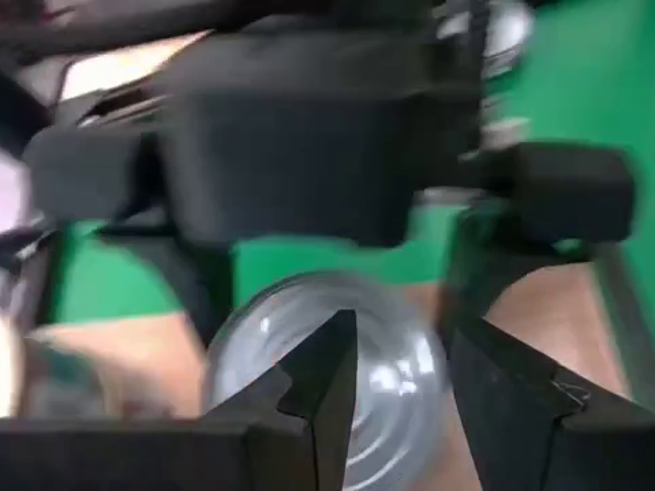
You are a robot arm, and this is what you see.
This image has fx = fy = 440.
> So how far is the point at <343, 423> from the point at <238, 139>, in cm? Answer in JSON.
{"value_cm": 5.3}
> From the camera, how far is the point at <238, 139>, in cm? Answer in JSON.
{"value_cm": 7.4}
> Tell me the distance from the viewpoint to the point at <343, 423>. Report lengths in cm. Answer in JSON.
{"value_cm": 8.0}
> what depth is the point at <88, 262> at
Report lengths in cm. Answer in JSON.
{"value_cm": 47.2}
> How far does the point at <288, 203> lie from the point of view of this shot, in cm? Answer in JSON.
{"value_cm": 7.9}
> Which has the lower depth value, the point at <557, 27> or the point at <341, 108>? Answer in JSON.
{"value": "point at <341, 108>"}
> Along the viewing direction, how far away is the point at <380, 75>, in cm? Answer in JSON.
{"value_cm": 7.0}
